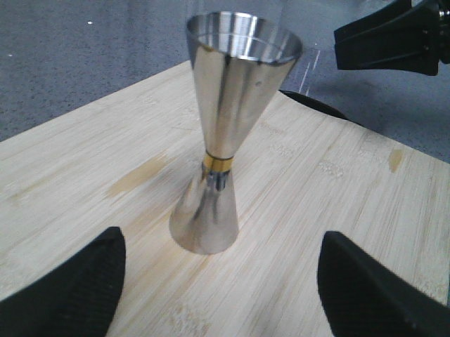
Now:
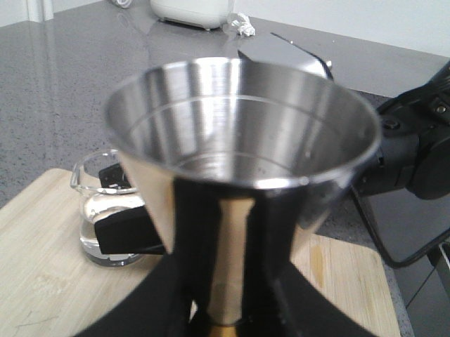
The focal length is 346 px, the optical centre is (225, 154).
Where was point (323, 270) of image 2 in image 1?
[398, 164]
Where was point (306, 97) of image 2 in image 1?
moved
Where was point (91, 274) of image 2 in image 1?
hidden
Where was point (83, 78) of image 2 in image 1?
[227, 8]
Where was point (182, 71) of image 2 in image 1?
moved
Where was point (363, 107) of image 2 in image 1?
moved
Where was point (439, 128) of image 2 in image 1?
out of view
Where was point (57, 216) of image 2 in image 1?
hidden
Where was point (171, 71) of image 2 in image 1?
moved
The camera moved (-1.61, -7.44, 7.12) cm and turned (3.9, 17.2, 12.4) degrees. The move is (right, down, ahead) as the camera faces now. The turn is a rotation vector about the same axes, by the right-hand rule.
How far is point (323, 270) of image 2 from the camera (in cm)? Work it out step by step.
Same point in image 1: (398, 164)
Lens distortion: small
With the camera's turn undone = (398, 164) rotated by (-3.9, -17.2, -12.4) degrees = (284, 162)
Shift in y = 162 - 270 = -108 px
Pixels from centre = 162 - 154 = 8 px
Depth = (focal length * move down - pixels from centre * move ahead) / shift = (346 * (-7.44) - 8 * 7.12) / (-108) = (-2574.24 - 56.96) / (-108) = -2631.2 / (-108) = 24.4 cm
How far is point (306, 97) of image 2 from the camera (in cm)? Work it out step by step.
Same point in image 1: it moved, so can't triangulate
Depth: about 10.2 cm
